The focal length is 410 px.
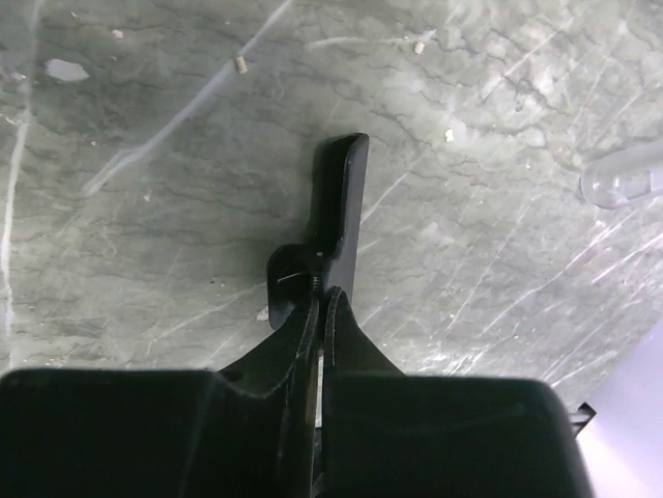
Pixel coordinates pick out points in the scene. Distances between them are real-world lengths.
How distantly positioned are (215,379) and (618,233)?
0.308 m

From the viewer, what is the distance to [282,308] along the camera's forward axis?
0.148 metres

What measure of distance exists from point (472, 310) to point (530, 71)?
5.21 inches

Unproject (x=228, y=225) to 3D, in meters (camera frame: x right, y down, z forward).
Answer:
(-0.038, -0.007, 0.140)

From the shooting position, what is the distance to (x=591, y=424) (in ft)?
1.549

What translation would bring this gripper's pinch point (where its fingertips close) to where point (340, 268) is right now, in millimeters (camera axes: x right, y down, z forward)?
(6, -10, 5)

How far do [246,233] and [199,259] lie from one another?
18 millimetres

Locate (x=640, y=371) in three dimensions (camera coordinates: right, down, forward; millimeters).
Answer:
(331, 137, 443)

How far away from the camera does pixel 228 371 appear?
0.075 m

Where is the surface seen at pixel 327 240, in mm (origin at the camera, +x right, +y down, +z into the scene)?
(-4, -2, 154)

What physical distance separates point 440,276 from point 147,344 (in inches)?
5.40

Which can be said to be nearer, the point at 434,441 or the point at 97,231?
the point at 434,441

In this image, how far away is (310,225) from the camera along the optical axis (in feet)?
0.506

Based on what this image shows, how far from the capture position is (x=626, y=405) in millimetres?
448

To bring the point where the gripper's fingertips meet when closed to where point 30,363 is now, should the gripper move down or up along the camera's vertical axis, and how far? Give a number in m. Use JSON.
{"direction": "down", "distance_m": 0.021}

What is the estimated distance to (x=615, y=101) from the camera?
19.6 cm

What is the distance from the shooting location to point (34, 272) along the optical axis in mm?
120

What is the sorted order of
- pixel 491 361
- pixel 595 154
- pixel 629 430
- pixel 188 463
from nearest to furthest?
pixel 188 463
pixel 595 154
pixel 491 361
pixel 629 430

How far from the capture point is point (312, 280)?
0.140 meters

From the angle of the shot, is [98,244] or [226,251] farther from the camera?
[226,251]

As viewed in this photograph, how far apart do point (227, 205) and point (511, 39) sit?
0.121 meters

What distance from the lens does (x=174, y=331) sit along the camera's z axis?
154mm

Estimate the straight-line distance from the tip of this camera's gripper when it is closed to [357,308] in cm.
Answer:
4.7

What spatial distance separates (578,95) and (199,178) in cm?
16.8

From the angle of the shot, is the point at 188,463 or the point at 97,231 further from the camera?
the point at 97,231

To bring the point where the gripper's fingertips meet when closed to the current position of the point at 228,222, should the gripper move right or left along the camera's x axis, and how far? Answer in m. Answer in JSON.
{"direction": "left", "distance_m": 0.033}

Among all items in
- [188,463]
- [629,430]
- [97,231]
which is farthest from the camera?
[629,430]
